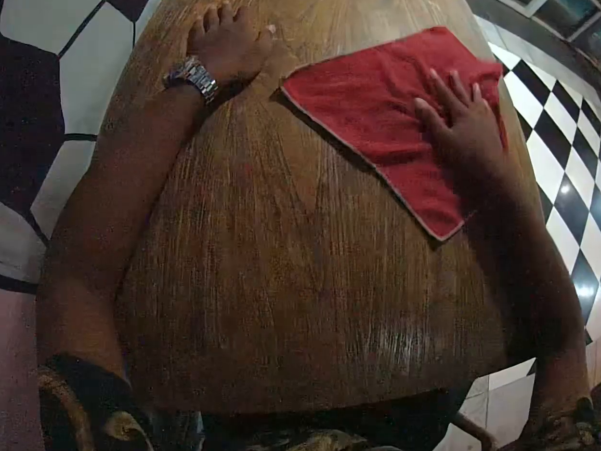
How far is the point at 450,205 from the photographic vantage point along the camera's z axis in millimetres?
321

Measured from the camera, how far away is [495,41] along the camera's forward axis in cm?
162.9

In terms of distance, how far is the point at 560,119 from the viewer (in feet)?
4.790

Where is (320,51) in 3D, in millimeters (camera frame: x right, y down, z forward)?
(20, -241, 360)

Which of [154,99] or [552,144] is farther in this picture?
[552,144]

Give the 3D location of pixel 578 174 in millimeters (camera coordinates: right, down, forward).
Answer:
(1878, -361, 1329)

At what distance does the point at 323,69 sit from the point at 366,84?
60 millimetres

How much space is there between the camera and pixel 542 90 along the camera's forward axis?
1.547 meters

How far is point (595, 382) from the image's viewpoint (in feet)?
2.940

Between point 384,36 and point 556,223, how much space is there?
1.601m

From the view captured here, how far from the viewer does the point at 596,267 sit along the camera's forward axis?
118.0 cm

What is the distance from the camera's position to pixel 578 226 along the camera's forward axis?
127.5cm

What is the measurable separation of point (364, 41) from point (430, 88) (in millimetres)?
124

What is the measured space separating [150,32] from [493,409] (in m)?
1.712

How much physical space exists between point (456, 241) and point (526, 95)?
6.456ft

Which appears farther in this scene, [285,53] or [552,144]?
[552,144]

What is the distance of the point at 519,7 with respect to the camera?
6.273ft

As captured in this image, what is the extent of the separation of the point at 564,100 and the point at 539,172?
3.839 ft

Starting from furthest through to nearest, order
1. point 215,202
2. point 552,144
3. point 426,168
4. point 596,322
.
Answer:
1. point 552,144
2. point 596,322
3. point 426,168
4. point 215,202

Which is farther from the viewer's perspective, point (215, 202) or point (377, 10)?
point (377, 10)

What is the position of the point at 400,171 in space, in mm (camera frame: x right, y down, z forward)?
(117, -65, 331)

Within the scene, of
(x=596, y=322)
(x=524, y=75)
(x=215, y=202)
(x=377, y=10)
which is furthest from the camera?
(x=524, y=75)

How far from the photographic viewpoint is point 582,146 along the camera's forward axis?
1.453m
